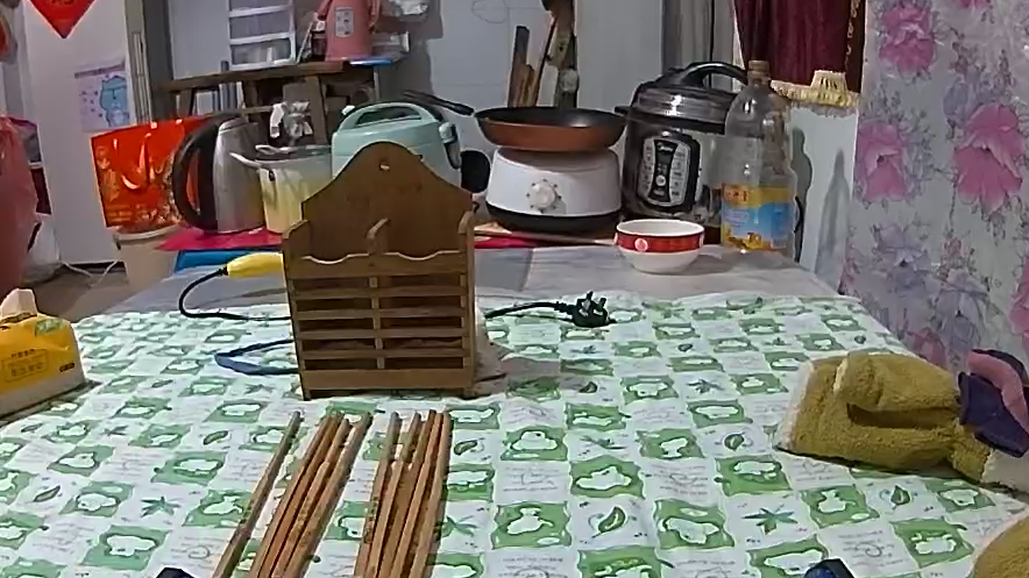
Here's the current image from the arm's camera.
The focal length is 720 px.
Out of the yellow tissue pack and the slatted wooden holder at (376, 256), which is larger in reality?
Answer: slatted wooden holder
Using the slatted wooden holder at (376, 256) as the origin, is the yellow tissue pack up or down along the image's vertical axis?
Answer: down
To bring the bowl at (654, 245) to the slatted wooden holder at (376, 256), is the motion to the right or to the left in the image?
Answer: left
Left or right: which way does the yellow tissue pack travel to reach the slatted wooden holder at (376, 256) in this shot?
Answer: right
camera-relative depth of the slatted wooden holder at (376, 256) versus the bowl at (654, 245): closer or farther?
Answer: closer
